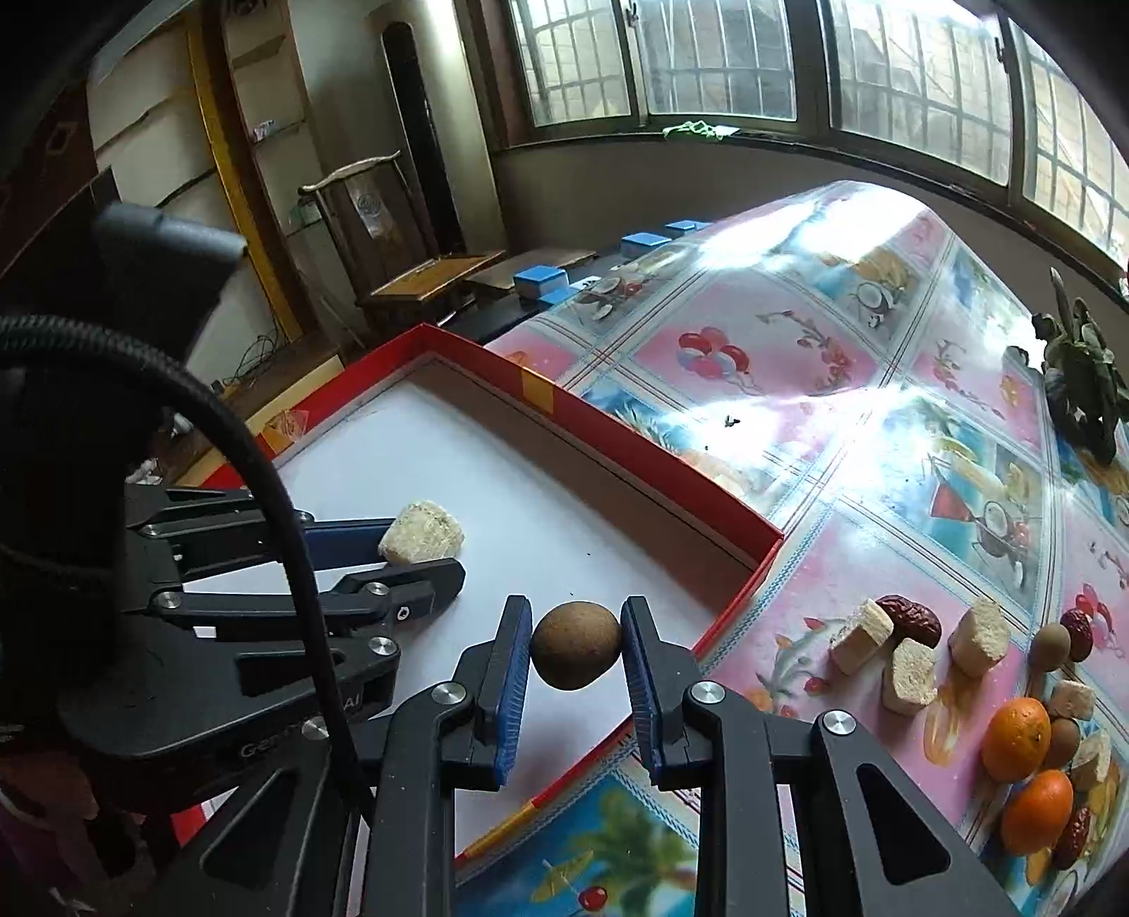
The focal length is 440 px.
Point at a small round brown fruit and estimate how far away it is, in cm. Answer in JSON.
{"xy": [574, 653], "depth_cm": 10.8}
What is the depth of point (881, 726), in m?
0.112
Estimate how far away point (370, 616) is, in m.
0.106
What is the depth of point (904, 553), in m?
0.153
